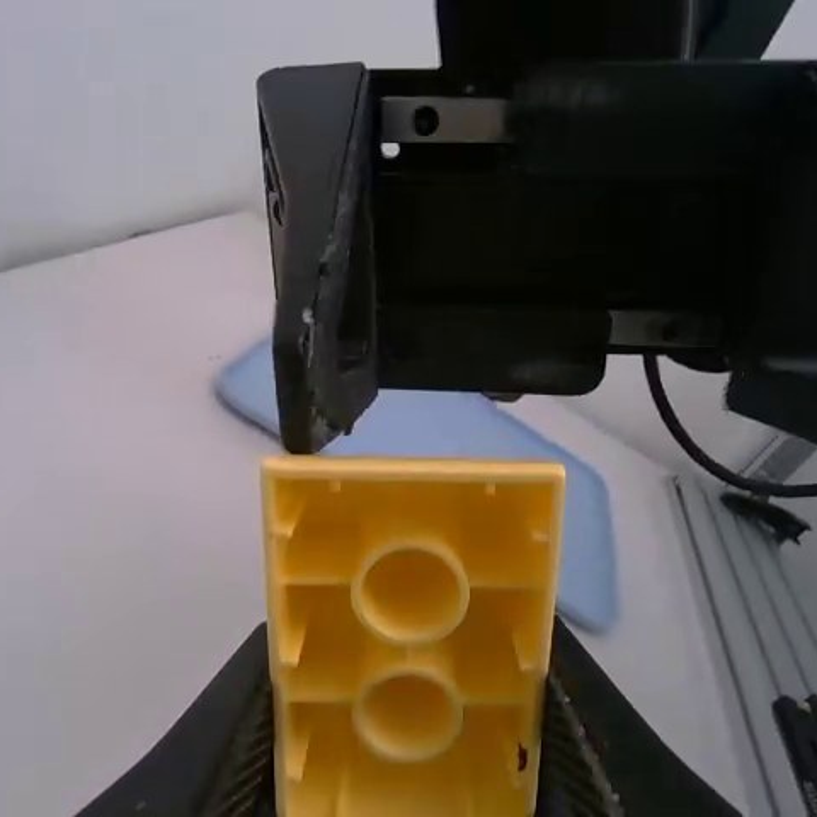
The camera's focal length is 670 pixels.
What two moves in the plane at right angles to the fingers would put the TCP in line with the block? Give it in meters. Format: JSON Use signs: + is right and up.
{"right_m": 0.001, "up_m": 0.018}
